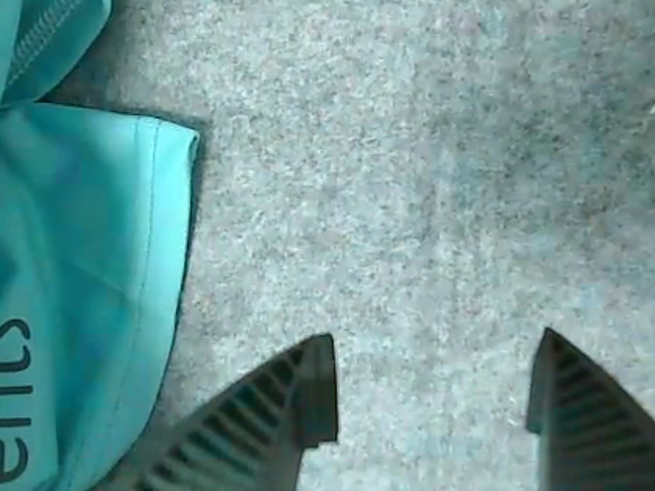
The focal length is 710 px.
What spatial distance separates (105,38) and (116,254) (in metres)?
0.06

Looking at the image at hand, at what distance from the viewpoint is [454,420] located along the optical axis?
200mm

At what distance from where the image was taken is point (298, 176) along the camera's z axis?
0.19 metres

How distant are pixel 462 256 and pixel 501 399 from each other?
43 mm

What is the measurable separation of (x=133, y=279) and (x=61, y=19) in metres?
0.07

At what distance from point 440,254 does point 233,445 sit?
100 mm

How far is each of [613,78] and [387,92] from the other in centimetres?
5.5

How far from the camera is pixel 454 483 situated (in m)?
0.21

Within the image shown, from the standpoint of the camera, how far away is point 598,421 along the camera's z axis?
102mm

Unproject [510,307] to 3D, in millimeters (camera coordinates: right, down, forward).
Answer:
(49, 17, 189)

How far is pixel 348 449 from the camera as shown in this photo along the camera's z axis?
0.21 m

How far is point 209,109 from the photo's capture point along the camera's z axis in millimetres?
185

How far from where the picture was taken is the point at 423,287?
0.626 feet

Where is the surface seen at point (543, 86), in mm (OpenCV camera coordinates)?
(53, -39, 172)

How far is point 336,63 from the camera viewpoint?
17.7 centimetres

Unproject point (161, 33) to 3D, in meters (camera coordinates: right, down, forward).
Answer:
(-0.042, -0.054, 0.181)

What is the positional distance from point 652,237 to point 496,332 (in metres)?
0.05

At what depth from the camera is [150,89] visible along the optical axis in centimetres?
18.5
